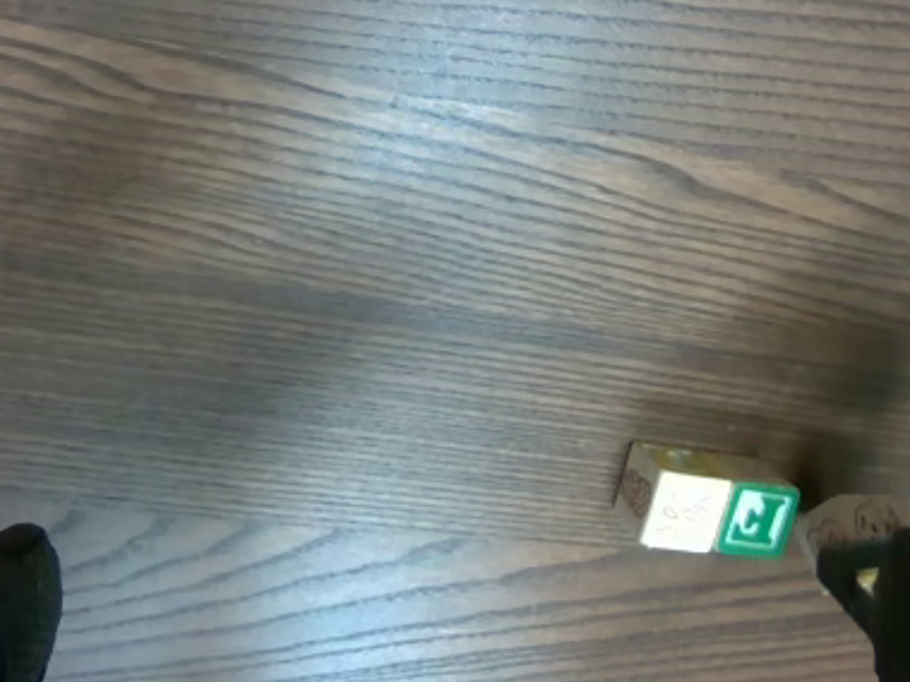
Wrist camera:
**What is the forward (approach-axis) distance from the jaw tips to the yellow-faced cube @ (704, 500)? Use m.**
0.157 m.

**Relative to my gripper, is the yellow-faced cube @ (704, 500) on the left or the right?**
Right.

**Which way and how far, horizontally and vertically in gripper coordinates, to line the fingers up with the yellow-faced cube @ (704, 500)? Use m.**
Right by 0.094 m, down by 0.124 m.

